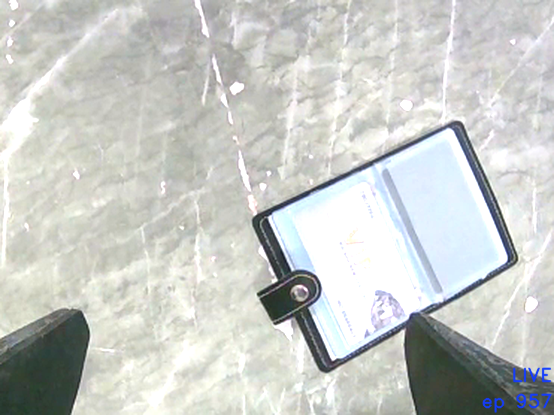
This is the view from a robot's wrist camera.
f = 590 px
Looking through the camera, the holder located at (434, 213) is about 37.2 cm away.
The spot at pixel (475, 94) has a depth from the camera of 40.2 cm.
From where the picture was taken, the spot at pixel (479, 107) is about 40.2 cm away.
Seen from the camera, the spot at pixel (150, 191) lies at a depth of 33.1 cm.
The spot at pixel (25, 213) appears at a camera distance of 31.1 cm.
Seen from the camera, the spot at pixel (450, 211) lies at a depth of 37.5 cm.
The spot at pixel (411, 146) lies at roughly 37.7 cm from the camera.
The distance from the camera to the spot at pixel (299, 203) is 35.0 cm.
